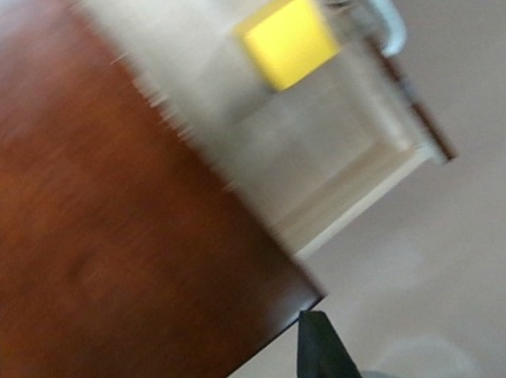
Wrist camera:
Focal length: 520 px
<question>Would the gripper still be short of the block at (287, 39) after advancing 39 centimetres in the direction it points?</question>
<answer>No</answer>
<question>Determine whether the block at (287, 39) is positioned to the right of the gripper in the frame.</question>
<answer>Yes</answer>
